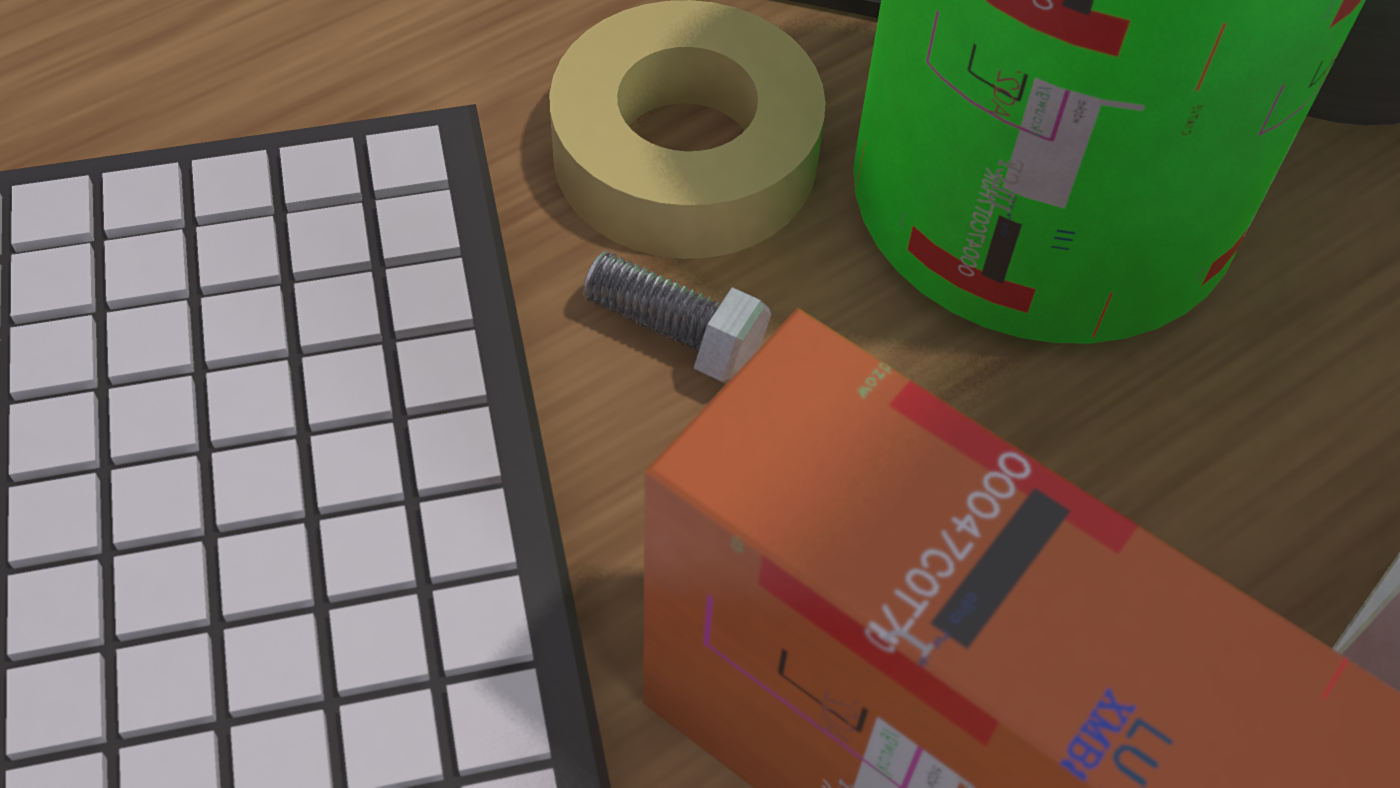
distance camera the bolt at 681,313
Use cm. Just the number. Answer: 33.5
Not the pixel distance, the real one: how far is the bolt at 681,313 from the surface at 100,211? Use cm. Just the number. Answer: 12.8
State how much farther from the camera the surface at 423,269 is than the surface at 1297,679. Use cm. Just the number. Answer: 12.3
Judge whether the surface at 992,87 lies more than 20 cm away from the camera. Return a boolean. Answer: true
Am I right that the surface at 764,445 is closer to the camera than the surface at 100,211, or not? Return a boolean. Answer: true
